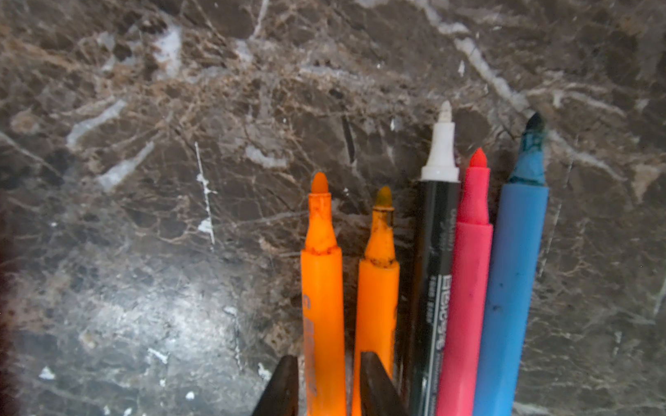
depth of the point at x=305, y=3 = 99 millimeters
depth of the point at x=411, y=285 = 105 millimeters
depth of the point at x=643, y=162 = 122 millimeters
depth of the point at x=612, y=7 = 114 millimeters
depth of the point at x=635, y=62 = 117 millimeters
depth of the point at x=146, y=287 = 101 millimeters
